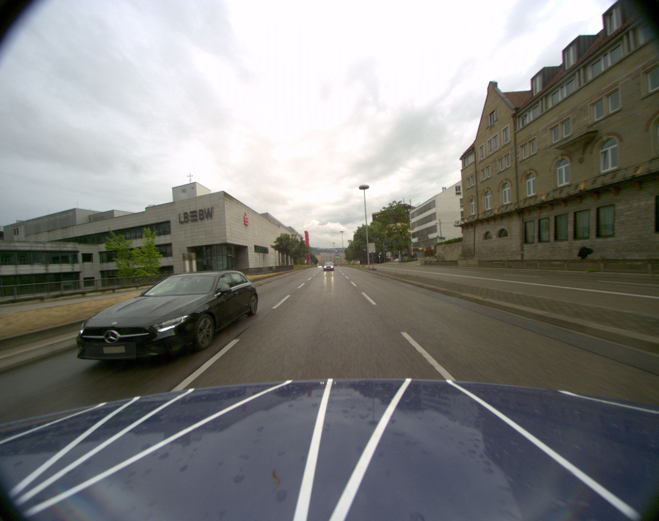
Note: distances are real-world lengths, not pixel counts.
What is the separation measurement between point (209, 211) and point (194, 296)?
3311 centimetres

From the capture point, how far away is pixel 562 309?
5.97 meters

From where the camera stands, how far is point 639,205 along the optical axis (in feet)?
50.3

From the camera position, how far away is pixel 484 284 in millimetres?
12808

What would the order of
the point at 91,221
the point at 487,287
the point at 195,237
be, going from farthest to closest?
1. the point at 91,221
2. the point at 195,237
3. the point at 487,287

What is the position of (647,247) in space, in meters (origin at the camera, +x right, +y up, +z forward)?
(20.43, 0.99, 14.94)

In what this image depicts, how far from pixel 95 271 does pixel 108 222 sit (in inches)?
378

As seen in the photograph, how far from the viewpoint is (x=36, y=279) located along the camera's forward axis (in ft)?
119

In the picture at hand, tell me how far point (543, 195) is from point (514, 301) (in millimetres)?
22189

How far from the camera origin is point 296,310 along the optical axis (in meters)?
7.96

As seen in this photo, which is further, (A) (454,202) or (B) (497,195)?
(A) (454,202)

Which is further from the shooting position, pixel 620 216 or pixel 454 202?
pixel 454 202

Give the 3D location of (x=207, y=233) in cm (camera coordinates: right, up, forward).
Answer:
(-1865, 444, 3489)

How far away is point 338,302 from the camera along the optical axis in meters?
9.20

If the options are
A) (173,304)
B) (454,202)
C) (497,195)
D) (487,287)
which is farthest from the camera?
(454,202)

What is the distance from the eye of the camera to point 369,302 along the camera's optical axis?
29.5ft

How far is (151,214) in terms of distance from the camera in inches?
1542

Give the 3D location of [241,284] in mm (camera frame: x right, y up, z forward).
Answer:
(-2553, -602, 6619)

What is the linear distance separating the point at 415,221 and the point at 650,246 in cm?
6252

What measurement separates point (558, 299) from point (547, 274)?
467 inches

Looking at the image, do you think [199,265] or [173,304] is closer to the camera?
[173,304]

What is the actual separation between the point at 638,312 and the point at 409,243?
6141cm

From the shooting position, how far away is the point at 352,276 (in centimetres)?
2332
